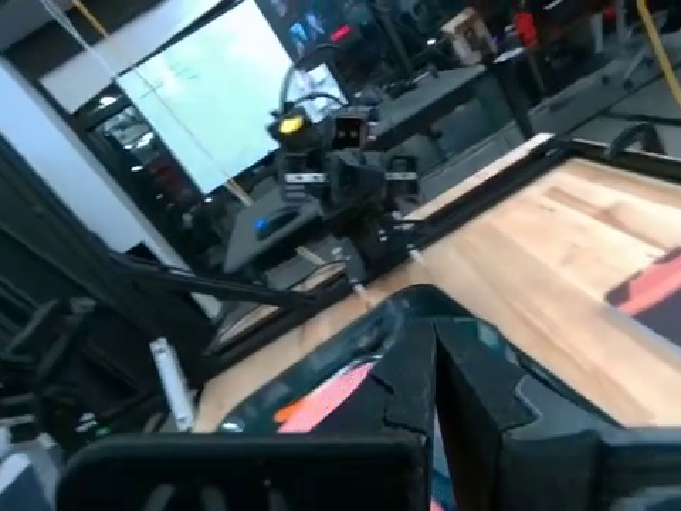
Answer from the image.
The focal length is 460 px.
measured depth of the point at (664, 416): 0.303 m
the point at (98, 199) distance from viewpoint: 3.505 m
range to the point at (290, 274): 1.019 m
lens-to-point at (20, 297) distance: 2.630 m
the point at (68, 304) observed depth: 0.978 m
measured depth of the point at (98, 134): 3.629 m
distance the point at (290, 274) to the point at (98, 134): 3.244 m
